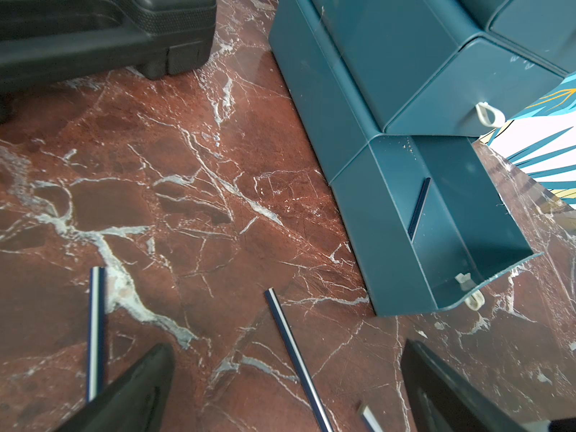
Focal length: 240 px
When you look at this picture and think about how far things are from the camera, which would you say is nearer, point (x=70, y=50) or point (x=545, y=241)? Reply in plain English.
Answer:
I'd say point (x=70, y=50).
how far is point (x=527, y=300) from point (x=478, y=334) in real life
Reply in plain English.
Answer:
13.6 centimeters or so.
Give me the depth of point (x=293, y=113). Reply in plain English.
Answer:
The depth is 27.8 centimeters.
how about point (x=184, y=180), is it farther than 45 centimeters from the camera
Yes or no?
Answer:
No.
From where this photo was taken, how far away is point (x=527, y=300)? Reply in plain English.
Answer:
The depth is 32.4 centimeters.
